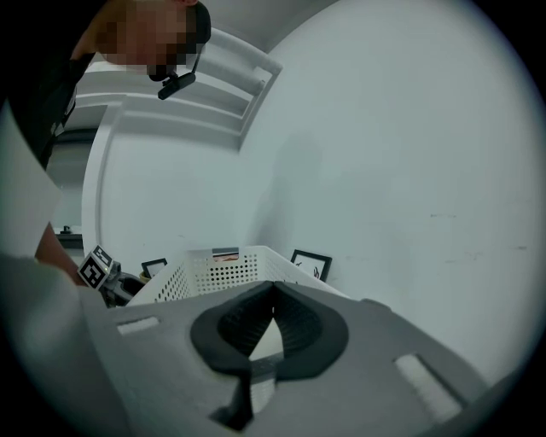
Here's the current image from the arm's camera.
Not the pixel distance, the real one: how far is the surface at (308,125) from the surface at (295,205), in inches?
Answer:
That's roughly 13.2 inches.
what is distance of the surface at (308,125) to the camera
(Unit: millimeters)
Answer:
Depth: 446 millimeters.
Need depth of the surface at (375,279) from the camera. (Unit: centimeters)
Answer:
Estimated at 27.9 centimeters.
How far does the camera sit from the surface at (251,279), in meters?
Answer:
0.392 meters or so.
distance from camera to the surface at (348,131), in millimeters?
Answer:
Roughly 329 millimeters from the viewpoint.
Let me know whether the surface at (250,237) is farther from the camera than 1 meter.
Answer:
no
